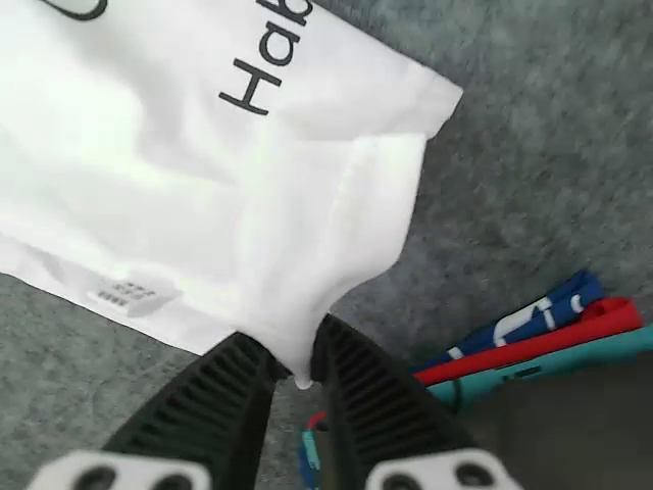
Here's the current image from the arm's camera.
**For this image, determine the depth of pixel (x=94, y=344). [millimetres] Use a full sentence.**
Seen from the camera, pixel (x=94, y=344) lies at a depth of 223mm.

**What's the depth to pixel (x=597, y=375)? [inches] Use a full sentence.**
Pixel (x=597, y=375) sits 7.3in from the camera.

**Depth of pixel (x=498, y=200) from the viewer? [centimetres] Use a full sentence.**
The estimated depth of pixel (x=498, y=200) from the camera is 20.8cm.

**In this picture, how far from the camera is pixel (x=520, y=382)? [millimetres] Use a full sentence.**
The camera sees pixel (x=520, y=382) at a depth of 193mm.

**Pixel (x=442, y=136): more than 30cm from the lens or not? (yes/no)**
No

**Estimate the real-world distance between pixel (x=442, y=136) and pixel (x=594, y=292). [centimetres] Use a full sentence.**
Pixel (x=442, y=136) and pixel (x=594, y=292) sit about 10.6cm from each other.

